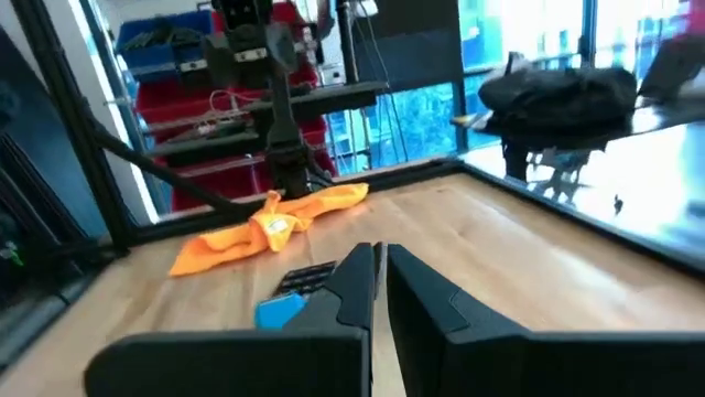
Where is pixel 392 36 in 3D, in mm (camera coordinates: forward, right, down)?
(3430, 383, -1553)

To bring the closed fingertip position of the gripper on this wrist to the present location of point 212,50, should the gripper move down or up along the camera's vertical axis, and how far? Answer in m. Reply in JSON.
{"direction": "up", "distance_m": 0.192}

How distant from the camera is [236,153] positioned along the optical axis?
42.75 inches

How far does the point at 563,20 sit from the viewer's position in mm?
3750

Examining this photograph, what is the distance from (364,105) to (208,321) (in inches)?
35.02

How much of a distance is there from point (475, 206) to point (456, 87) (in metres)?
3.50

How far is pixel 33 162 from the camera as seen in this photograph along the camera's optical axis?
2.27m

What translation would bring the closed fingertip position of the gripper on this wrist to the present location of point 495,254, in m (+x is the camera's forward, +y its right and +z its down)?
(0.351, 0.173, 0.054)

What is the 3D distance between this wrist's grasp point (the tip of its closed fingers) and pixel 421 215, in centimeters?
52.0

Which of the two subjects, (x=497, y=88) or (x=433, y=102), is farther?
(x=433, y=102)

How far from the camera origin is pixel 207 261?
56.3cm

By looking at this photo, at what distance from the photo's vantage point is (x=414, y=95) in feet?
12.16

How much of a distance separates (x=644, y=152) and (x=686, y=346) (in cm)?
98.3

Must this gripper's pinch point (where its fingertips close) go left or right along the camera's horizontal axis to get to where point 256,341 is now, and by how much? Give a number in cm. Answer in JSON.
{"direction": "left", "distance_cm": 2.0}

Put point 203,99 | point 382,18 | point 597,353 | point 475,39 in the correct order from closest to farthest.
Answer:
point 597,353 < point 203,99 < point 382,18 < point 475,39

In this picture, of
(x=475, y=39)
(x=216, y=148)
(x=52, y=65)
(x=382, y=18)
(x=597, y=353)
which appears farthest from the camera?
(x=475, y=39)

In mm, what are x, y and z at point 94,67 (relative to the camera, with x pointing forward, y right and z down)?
(2707, -1986, -998)

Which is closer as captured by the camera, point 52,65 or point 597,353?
point 597,353

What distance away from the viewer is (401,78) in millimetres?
3569

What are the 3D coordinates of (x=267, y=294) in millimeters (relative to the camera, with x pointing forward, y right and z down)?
(456, -110, 124)

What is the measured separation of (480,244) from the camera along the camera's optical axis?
0.49 m

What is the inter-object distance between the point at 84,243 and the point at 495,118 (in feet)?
4.43

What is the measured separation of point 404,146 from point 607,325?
141.86 inches

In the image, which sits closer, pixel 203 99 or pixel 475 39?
pixel 203 99

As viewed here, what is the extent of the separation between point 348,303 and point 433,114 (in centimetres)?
395.1

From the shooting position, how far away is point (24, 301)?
0.54 meters

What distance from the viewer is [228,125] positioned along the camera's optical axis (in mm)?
1196
